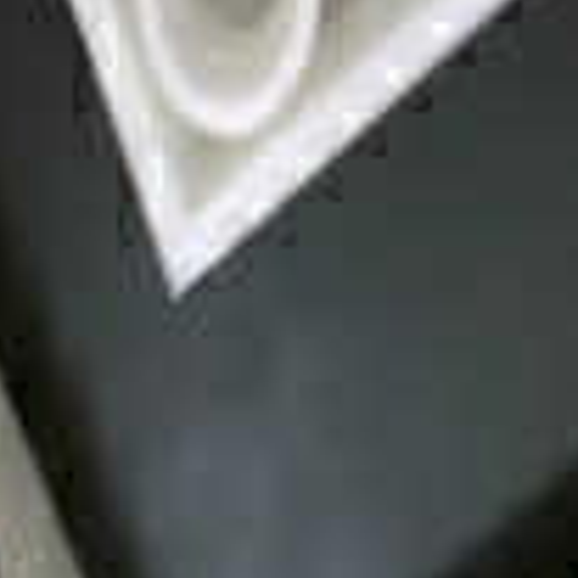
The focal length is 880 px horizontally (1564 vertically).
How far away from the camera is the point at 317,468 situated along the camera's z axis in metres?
0.207

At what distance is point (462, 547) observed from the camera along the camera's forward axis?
21.2 cm

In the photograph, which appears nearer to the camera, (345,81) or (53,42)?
(345,81)

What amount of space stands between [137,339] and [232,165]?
4.8 centimetres

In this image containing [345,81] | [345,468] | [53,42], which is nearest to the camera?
[345,81]

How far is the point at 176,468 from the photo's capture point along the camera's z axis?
20.7cm

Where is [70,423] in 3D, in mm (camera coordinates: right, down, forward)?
(-50, 17, 205)

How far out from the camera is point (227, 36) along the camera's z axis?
0.177 meters

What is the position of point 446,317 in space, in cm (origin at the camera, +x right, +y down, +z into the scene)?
(3.5, 0.4, 19.8)

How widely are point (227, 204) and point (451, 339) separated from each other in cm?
6.3

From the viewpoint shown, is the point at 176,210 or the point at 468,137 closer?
the point at 176,210

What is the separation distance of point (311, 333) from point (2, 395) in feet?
0.228

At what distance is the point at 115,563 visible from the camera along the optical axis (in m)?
0.213

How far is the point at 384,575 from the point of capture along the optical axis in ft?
0.700

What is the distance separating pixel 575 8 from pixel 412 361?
5.6 cm

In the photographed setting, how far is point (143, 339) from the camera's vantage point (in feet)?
0.656

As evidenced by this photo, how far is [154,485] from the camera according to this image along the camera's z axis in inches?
8.19

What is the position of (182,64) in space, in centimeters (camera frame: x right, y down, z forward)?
(-1.9, -2.3, 16.0)

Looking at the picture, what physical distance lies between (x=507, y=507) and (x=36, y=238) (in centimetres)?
11.3

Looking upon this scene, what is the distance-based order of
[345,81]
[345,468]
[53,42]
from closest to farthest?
[345,81]
[53,42]
[345,468]

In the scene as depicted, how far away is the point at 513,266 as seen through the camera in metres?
0.195
